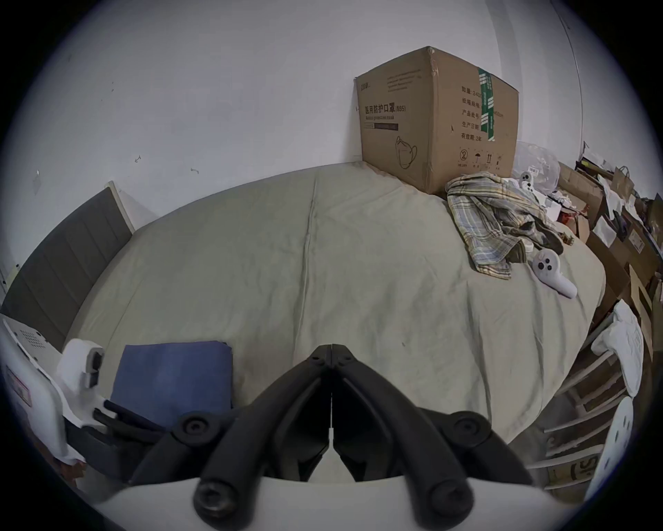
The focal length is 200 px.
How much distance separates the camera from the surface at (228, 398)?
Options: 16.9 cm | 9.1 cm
16.9 cm
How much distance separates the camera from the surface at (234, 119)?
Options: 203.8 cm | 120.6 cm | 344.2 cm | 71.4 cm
71.4 cm
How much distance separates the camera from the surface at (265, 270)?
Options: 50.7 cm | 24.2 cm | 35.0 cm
35.0 cm
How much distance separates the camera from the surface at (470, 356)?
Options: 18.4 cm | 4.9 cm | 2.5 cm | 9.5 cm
18.4 cm
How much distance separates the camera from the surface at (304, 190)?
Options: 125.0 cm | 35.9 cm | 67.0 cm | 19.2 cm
67.0 cm
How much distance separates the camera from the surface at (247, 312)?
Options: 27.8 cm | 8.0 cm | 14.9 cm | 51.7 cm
27.8 cm
